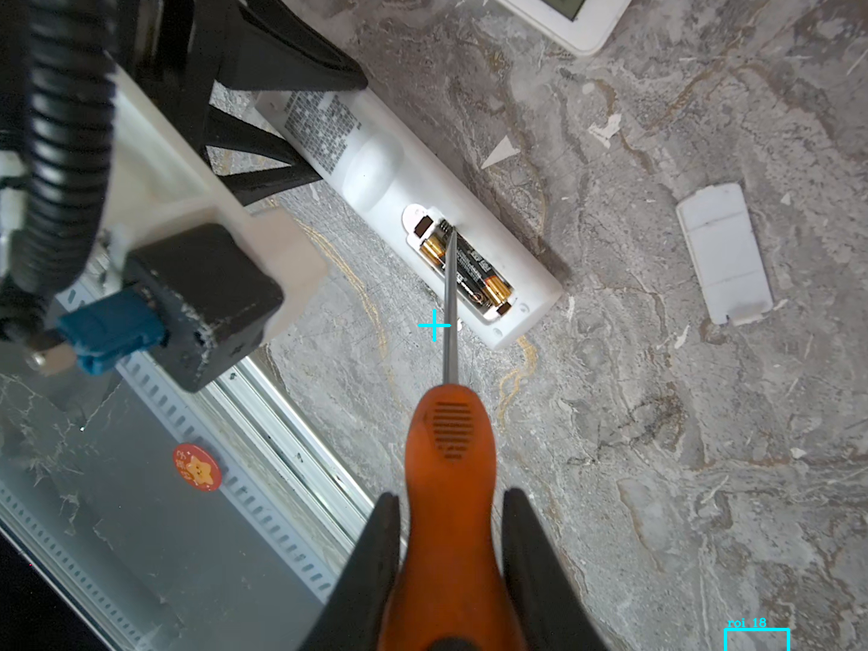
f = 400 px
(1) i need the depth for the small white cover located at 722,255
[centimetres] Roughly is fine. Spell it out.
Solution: Eighteen centimetres.
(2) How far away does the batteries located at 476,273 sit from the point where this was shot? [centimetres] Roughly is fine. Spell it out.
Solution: Twenty centimetres.
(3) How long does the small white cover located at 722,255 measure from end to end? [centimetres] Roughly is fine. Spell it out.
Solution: Six centimetres.
